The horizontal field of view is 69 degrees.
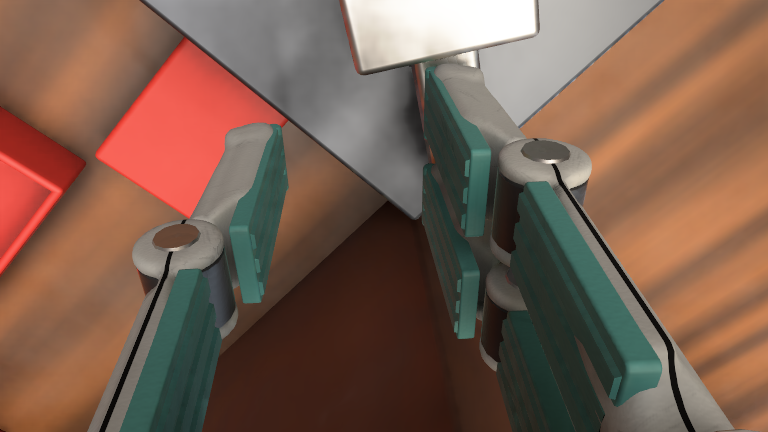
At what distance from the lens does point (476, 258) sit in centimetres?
11.6

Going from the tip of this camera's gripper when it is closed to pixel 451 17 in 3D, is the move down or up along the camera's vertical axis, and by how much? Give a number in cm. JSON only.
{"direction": "up", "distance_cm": 3.8}

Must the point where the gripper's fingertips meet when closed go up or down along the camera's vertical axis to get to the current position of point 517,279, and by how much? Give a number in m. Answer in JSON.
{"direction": "down", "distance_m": 0.017}

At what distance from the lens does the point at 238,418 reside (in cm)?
20.0

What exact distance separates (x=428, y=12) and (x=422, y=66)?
14 mm

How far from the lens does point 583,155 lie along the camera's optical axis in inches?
3.57

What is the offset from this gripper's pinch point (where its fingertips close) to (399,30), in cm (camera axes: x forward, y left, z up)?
(-0.4, -1.0, 3.5)

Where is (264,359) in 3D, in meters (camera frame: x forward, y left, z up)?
(0.213, 0.046, -0.055)

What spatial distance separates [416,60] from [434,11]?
0.038 feet

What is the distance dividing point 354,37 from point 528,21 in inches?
1.56

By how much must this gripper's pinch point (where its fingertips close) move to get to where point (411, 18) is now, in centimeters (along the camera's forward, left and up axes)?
(-0.5, -1.3, 3.7)

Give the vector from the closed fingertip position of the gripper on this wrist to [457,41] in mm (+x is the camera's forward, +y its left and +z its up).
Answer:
(-2, -23, 33)

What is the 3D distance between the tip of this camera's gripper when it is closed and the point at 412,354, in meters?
0.048

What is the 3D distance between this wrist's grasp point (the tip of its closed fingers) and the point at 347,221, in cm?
9.0

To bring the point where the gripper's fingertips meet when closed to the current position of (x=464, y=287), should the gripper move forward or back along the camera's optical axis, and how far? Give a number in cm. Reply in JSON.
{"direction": "back", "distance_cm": 2.0}

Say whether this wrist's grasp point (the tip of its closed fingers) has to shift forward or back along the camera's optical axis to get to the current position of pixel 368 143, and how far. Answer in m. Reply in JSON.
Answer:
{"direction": "forward", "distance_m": 0.040}

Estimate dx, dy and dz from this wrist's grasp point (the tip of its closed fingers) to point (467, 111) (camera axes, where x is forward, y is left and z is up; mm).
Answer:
(-22, -23, 13)

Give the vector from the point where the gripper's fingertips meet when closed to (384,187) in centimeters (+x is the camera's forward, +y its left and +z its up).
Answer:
(4.8, -0.7, 0.2)

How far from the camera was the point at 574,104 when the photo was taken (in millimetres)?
200

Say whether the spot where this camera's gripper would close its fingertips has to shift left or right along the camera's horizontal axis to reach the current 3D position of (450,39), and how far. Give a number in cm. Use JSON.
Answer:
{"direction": "right", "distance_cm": 2.2}
